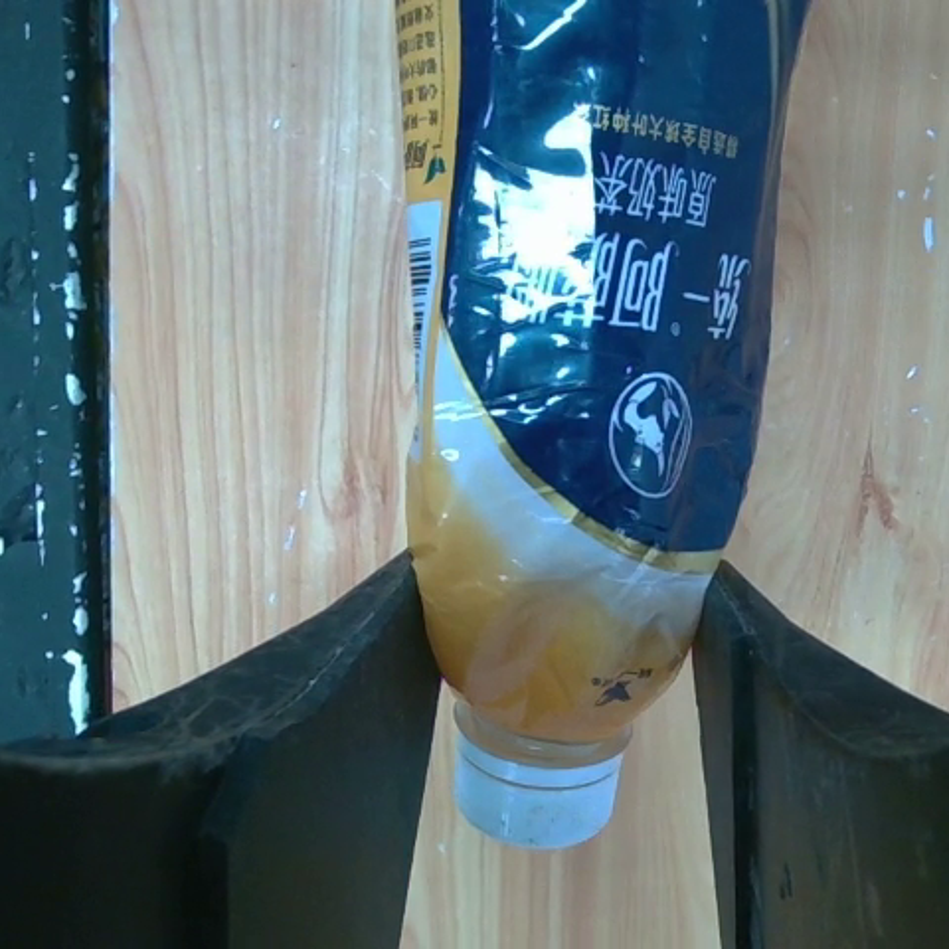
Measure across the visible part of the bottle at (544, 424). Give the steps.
Actual span ~ 5.2 cm
Edge pixels: (418, 424), (758, 424)
Span in pixels = 758 - 418 = 340 px
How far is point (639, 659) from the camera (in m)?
0.12
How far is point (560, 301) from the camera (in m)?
0.11
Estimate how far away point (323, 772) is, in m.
0.09
